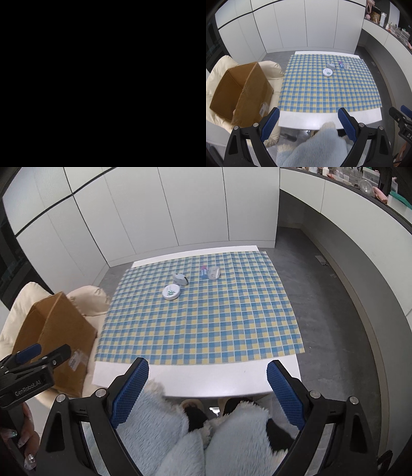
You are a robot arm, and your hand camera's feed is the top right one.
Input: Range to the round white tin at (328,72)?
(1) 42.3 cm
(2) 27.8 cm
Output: (1)
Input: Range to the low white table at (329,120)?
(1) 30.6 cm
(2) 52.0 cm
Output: (1)
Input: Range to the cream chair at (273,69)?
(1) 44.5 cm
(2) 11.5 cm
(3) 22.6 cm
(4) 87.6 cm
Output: (1)
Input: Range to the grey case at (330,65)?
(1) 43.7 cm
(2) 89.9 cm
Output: (1)
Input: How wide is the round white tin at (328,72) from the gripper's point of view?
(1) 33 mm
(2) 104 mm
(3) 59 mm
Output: (3)
